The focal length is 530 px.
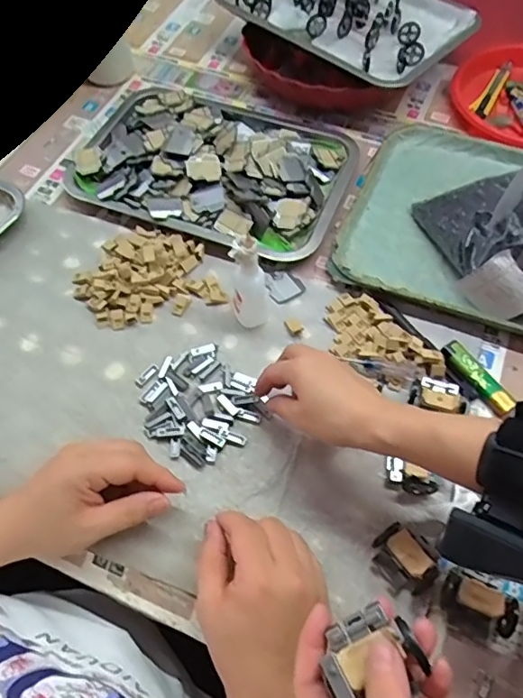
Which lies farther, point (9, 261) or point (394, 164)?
point (394, 164)

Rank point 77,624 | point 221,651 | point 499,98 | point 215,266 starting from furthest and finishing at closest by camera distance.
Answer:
1. point 499,98
2. point 215,266
3. point 77,624
4. point 221,651

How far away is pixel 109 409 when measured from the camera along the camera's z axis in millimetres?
487

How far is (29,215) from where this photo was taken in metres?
0.62

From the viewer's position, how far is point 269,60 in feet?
2.49

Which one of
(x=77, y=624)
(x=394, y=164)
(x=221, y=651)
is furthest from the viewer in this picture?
(x=394, y=164)

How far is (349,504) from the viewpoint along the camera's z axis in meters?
0.43

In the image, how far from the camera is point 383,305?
1.783ft

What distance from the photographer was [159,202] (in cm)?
59.4

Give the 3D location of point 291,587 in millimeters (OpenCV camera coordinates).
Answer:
(19, 154, 343)

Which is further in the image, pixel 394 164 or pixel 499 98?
pixel 499 98

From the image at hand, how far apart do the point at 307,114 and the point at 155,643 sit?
64.3 centimetres

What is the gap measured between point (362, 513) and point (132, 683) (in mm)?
204

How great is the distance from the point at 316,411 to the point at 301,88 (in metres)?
0.49

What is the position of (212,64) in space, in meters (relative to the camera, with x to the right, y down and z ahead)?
(-0.072, -0.414, 0.776)

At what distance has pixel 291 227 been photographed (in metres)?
0.58

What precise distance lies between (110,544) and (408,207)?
47.0cm

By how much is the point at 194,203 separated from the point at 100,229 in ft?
0.37

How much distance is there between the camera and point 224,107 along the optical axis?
699 mm

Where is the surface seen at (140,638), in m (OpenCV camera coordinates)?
(-0.100, 0.239, 0.442)

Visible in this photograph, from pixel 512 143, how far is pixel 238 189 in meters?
0.35

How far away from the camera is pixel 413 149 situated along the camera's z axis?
0.67 meters

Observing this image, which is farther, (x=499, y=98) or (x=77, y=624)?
(x=499, y=98)
